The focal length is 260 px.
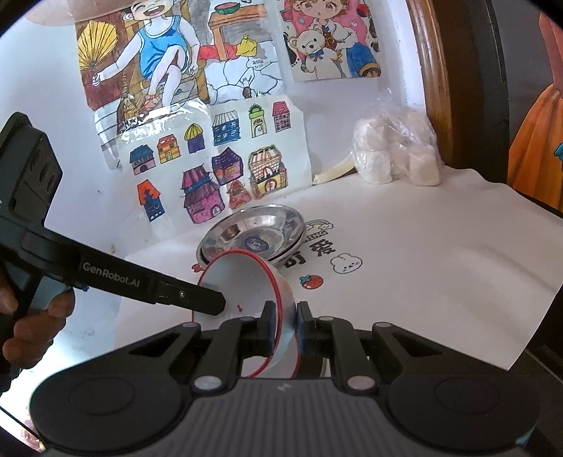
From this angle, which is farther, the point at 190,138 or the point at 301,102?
the point at 301,102

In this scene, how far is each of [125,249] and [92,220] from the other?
0.310ft

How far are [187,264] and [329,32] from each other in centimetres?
57.5

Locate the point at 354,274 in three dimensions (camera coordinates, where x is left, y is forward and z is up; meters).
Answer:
(-0.087, 0.316, -0.039)

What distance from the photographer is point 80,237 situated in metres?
0.413

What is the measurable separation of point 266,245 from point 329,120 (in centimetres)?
34.1

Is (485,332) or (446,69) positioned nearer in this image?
(485,332)

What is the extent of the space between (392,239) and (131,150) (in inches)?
18.52

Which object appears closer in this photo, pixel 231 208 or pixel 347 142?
pixel 231 208

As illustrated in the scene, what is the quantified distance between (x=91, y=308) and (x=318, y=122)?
26.68 inches

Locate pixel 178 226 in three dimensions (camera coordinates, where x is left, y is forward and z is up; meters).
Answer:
(0.215, 0.500, 0.034)

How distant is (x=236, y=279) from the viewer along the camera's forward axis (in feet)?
0.542

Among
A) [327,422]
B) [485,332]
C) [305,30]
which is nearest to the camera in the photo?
[327,422]

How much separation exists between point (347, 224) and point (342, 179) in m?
0.193

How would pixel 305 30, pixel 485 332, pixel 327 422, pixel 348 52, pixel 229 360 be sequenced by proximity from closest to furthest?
1. pixel 327 422
2. pixel 229 360
3. pixel 485 332
4. pixel 305 30
5. pixel 348 52

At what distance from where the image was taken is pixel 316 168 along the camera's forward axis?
1.876ft

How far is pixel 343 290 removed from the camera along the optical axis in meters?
0.297

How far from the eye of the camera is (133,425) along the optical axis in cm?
3.6

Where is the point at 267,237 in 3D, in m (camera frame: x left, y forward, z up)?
(0.027, 0.412, 0.010)

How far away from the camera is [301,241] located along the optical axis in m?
0.346

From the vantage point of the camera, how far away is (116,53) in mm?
296

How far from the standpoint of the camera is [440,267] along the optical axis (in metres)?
0.285

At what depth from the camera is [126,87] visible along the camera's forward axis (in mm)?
341
